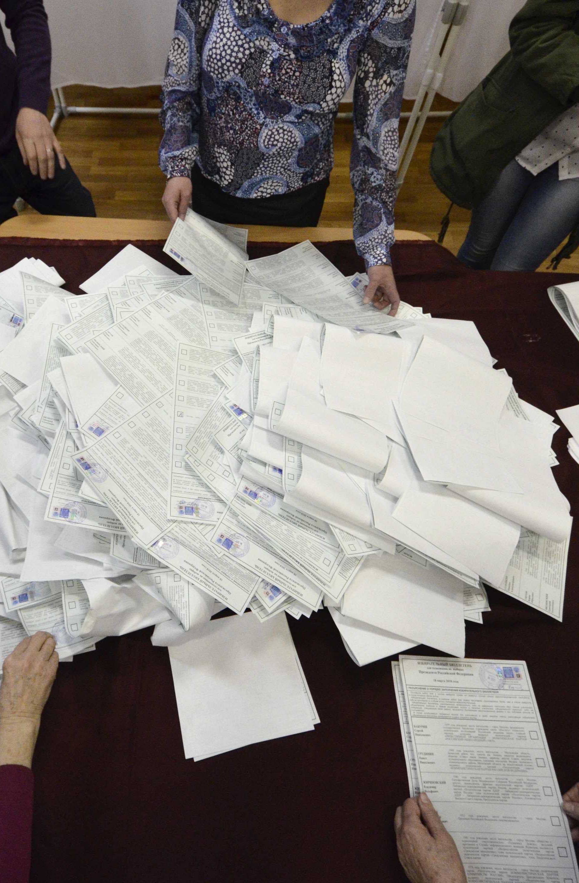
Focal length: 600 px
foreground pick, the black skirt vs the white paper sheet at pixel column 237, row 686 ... white paper sheet
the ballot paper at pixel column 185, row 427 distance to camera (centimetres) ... 111.1
